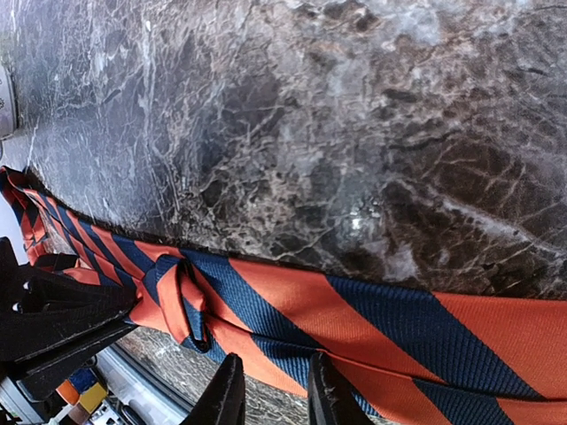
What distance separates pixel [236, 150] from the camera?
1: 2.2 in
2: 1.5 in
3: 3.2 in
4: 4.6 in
3
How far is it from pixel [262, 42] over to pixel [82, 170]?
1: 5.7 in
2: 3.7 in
1
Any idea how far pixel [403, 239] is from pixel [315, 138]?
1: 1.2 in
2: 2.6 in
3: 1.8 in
1
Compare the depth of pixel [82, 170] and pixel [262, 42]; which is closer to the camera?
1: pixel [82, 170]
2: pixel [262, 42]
2
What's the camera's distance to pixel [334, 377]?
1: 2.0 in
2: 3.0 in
2
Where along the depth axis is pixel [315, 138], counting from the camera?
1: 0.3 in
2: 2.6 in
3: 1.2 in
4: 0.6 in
2
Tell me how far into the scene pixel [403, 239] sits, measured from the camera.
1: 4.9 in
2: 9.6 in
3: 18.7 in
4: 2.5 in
4
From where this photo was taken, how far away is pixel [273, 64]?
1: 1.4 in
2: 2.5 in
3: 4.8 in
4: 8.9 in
2
